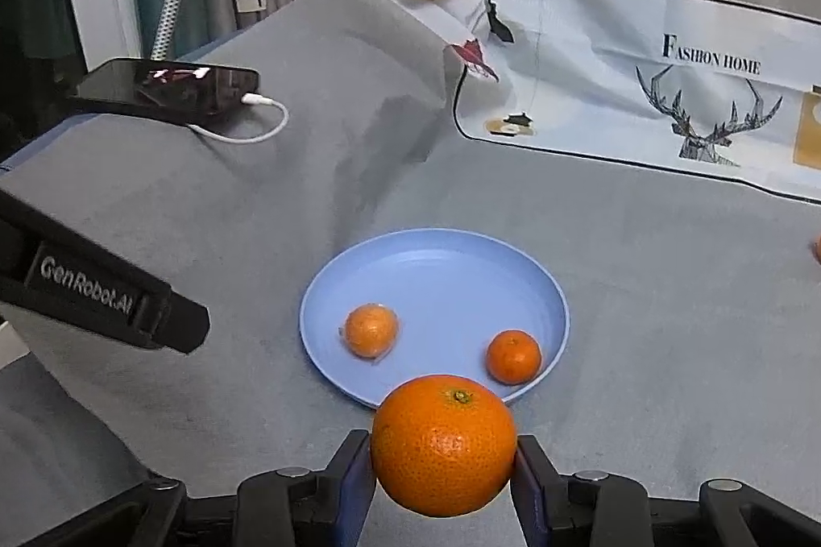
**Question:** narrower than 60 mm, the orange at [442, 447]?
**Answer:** yes

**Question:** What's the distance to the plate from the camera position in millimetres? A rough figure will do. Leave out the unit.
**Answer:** 490

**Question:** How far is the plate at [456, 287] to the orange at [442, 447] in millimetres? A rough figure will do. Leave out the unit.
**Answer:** 367

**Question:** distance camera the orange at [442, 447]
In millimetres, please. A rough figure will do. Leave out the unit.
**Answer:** 126

